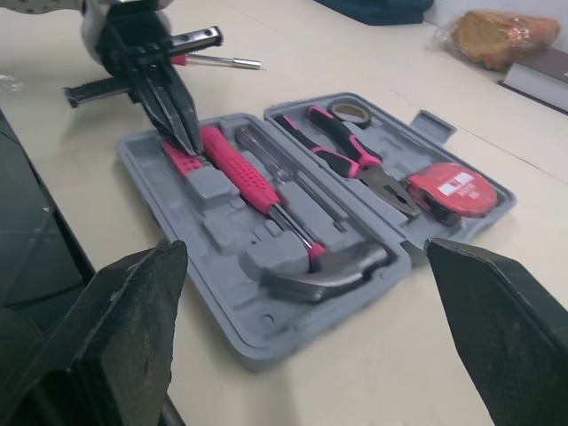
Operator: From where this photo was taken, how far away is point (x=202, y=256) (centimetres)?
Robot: 20.3 cm
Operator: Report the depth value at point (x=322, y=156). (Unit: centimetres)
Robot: 29.0 cm
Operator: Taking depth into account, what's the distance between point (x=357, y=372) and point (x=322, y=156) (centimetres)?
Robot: 16.8 cm
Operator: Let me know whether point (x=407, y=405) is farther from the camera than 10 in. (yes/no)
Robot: no
